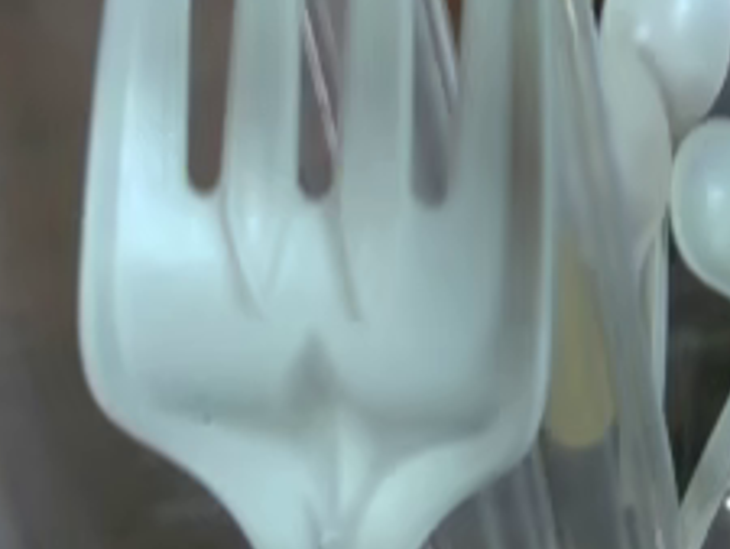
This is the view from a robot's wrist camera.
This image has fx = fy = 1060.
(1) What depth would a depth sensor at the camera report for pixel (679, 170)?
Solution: 30.4 centimetres
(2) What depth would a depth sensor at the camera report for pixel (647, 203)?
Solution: 30.4 centimetres
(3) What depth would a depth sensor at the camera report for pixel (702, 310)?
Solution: 31.2 centimetres
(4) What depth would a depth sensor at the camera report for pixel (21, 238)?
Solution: 28.2 centimetres
